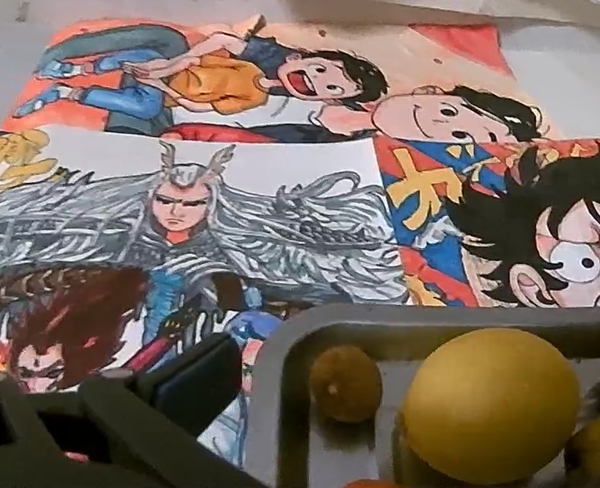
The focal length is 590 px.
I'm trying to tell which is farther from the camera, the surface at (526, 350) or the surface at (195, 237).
the surface at (195, 237)
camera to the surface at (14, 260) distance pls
25.4cm
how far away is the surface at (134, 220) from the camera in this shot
28.4cm
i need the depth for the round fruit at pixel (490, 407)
17.2cm
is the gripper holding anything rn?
No, nothing can be seen in the black gripper at the lower left.
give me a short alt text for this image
Fruit in a grey tray next to anime-style artwork, with a black gripper in the foreground.
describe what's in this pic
A grey tray with a big yellow fruit and a small brown round one sits in front of colourful anime-style drawings, with part of a black gripper at the lower left.
